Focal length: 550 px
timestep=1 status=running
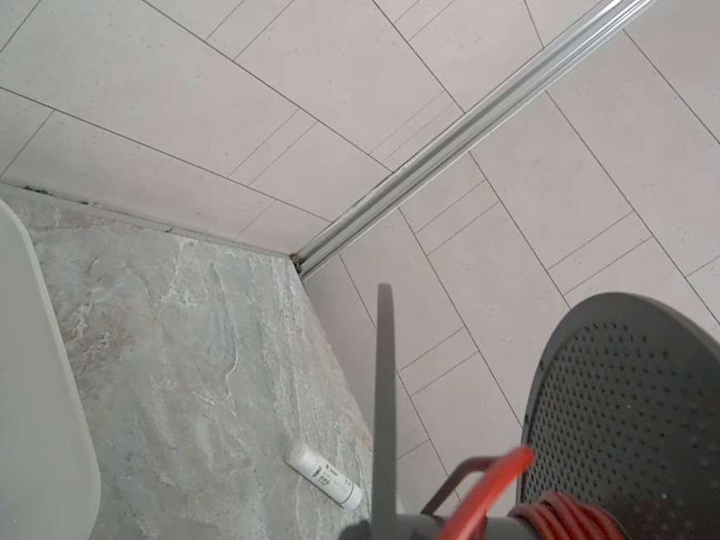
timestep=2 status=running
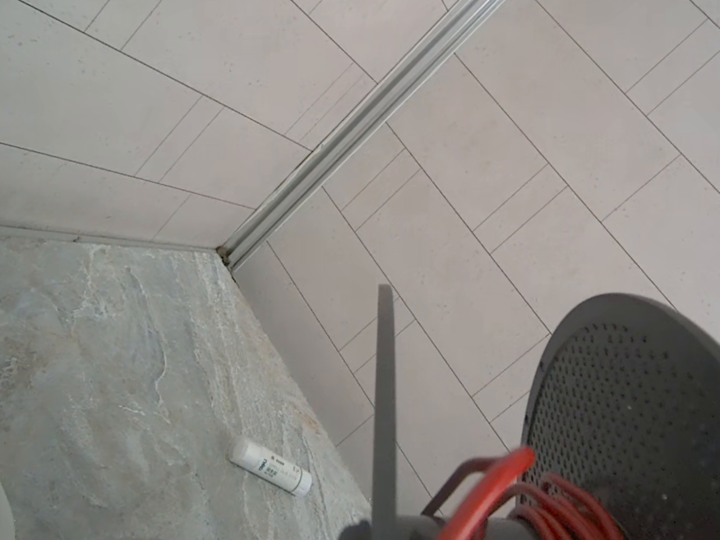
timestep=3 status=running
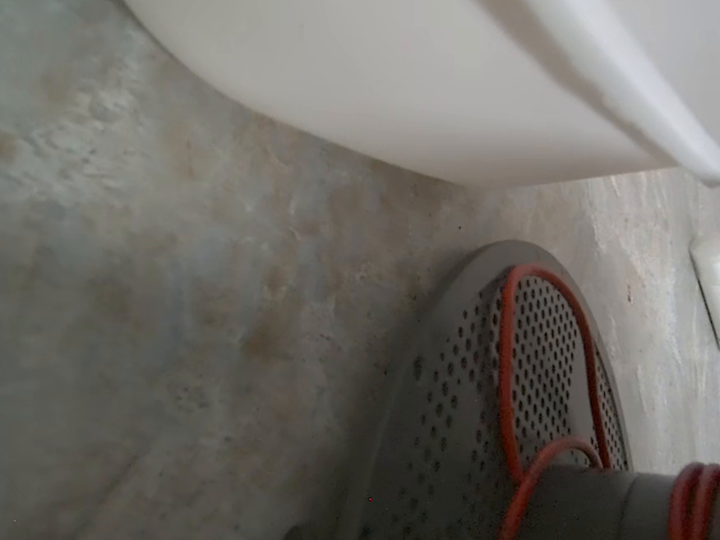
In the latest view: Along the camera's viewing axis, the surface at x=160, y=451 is 85 millimetres out.
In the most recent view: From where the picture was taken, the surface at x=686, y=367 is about 322 millimetres away.
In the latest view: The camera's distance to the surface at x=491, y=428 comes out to 124 millimetres.
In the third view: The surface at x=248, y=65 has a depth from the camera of 80 millimetres.
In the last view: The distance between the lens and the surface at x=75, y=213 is 78 millimetres.
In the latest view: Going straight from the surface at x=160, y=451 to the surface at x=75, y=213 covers 35 millimetres.
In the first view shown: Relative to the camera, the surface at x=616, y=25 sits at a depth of 713 millimetres.
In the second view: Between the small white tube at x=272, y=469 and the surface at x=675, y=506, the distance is 516 millimetres.
